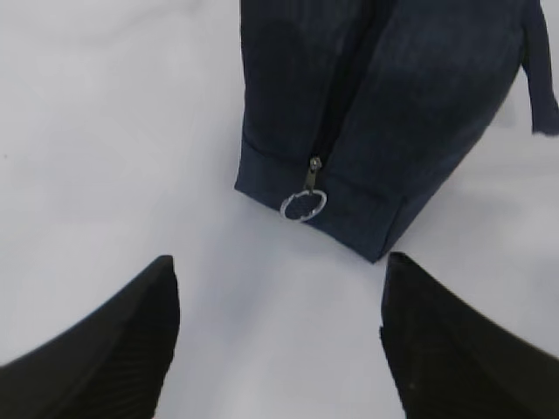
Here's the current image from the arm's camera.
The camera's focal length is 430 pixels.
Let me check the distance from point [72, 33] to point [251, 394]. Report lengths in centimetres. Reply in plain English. That's roughly 37.8 cm.
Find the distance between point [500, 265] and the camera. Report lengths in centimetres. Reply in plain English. Point [500, 265] sits about 31.6 cm away.
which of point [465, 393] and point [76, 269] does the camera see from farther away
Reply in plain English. Point [76, 269] is the farther one.
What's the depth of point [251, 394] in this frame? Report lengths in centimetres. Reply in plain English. About 28.4 cm.
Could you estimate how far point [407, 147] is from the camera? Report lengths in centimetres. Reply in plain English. Looks like 20.4 cm.
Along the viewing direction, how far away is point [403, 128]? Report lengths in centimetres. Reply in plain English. About 19.6 cm.
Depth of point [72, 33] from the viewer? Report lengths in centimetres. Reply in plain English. Around 43.2 cm.
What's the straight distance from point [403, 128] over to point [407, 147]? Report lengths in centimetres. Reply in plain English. About 1.2 cm apart.
